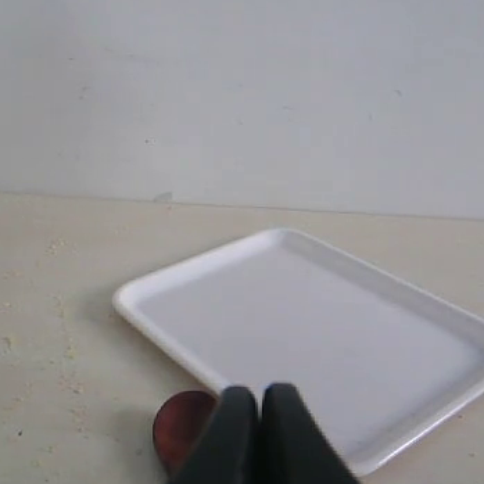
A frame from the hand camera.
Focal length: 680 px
Q: Suppose the gripper slides to the right. Is it moving toward the tray at (273, 307)?
A: Yes.
Q: Taking the spoon at (180, 419) as the reference point, is the tray at (273, 307) to the right or to the left in the picture?
A: Right.
Q: moving the gripper 0.39 m forward: do the fingertips end up past the spoon at (180, 419)?
A: Yes.
Q: Which direction on screen, down or up, brings the tray at (273, 307) to the spoon at (180, 419)?
A: Down.
Q: In the direction the gripper is pointing, would moving 0.25 m leave the fingertips short of the tray at (273, 307)?
A: Yes.
